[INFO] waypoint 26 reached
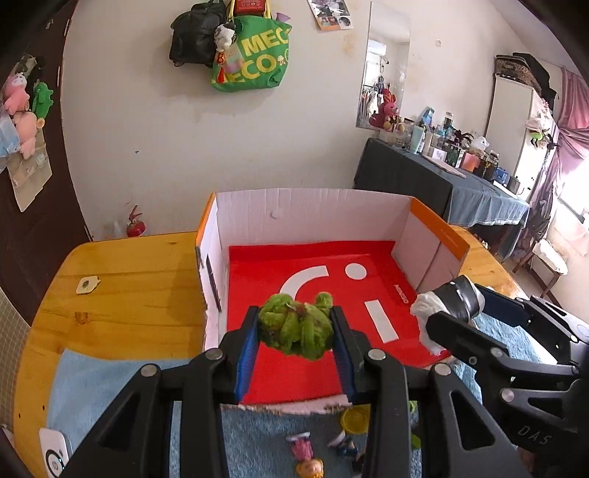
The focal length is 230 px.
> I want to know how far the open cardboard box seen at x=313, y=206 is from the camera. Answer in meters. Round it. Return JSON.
{"value_m": 0.29}
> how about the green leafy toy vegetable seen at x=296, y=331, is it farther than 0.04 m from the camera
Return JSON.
{"value": true}
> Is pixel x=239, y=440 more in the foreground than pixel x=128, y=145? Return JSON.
{"value": true}
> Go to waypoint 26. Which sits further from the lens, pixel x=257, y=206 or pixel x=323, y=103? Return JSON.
{"value": "pixel x=323, y=103"}
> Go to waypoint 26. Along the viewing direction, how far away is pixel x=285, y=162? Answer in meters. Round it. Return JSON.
{"value_m": 1.17}
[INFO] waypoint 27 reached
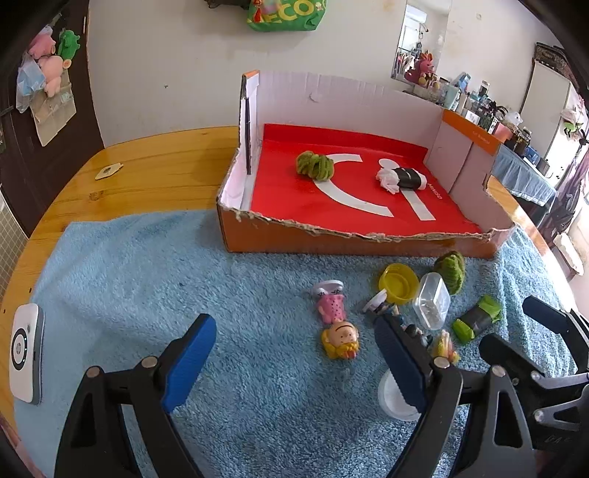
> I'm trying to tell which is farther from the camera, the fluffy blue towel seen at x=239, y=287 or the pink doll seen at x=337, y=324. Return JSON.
{"value": "fluffy blue towel"}
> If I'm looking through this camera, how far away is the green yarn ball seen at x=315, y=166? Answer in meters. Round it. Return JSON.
{"value_m": 0.22}
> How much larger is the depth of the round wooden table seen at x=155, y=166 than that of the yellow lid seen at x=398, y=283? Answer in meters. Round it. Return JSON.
{"value_m": 0.10}
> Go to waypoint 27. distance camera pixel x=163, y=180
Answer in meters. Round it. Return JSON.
{"value_m": 0.23}
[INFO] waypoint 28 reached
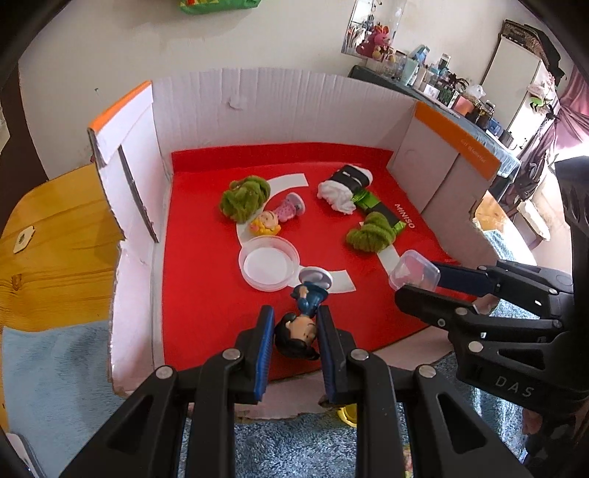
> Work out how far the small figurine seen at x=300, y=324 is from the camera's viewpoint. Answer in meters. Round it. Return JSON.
{"value_m": 0.11}
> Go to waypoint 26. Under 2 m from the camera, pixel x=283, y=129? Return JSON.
{"value": true}
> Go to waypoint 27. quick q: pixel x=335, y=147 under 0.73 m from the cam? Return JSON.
{"value": true}
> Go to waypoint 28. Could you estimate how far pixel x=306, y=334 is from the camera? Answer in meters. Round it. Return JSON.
{"value_m": 0.10}
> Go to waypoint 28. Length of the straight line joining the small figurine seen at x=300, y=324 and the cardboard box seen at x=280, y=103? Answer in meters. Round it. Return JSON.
{"value_m": 0.19}
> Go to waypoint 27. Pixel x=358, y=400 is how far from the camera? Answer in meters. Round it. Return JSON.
{"value_m": 0.11}
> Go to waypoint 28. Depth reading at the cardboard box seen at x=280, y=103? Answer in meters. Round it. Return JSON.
{"value_m": 0.17}
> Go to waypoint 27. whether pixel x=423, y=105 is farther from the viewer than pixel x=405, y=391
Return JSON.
{"value": true}
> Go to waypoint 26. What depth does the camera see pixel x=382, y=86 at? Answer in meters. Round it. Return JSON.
{"value_m": 0.96}
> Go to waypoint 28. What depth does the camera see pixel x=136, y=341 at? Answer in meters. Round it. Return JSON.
{"value_m": 0.09}
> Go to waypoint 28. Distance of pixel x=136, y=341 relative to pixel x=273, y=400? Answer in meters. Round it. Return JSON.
{"value_m": 0.08}
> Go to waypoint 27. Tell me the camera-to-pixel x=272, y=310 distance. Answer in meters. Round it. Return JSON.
{"value_m": 0.14}
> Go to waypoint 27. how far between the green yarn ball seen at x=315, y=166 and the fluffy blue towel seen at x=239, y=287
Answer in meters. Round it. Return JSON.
{"value_m": 0.15}
